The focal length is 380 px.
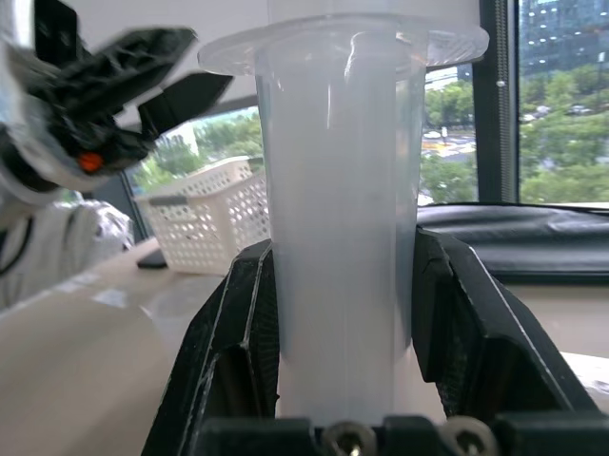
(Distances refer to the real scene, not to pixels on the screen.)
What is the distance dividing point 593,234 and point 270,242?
43.8 cm

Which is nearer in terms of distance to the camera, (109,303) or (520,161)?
(109,303)

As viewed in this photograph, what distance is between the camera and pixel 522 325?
6.1 centimetres

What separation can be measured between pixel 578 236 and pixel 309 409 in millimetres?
428

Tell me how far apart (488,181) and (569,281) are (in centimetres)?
41.3

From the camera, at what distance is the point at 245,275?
7.7cm

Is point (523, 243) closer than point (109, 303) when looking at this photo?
Yes

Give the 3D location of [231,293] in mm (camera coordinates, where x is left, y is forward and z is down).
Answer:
(14, 72, 12)

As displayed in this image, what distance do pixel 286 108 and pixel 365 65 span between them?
0.056 feet

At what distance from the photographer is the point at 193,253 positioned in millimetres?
525

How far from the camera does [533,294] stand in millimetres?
361

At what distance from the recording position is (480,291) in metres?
0.065

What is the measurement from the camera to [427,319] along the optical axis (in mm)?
75

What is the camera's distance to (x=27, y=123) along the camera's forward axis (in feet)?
0.599

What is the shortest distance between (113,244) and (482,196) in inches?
34.63

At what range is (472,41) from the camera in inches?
2.95

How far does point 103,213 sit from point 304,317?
104.5 cm

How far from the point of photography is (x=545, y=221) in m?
0.431

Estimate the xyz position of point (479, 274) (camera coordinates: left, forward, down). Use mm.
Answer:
(-33, 70, 8)

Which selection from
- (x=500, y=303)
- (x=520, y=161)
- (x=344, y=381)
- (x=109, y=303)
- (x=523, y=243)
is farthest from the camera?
(x=520, y=161)

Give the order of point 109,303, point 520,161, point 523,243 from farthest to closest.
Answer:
point 520,161
point 109,303
point 523,243

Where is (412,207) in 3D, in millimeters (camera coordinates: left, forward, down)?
(-24, 82, -5)

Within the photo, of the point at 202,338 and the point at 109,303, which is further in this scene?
the point at 109,303
